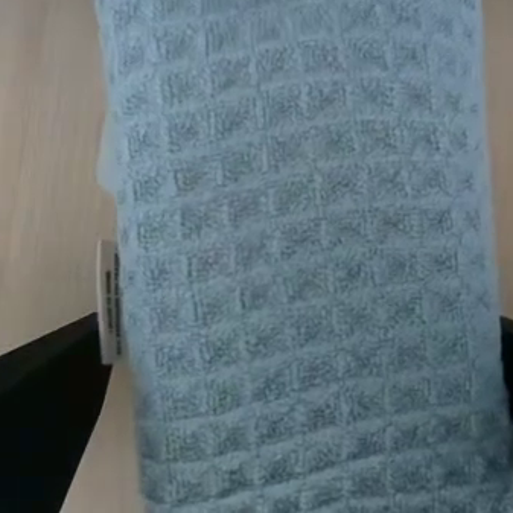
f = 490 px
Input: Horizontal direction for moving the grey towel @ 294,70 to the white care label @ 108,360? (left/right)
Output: Left.
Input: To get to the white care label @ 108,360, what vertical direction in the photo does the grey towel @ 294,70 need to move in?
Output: Down.
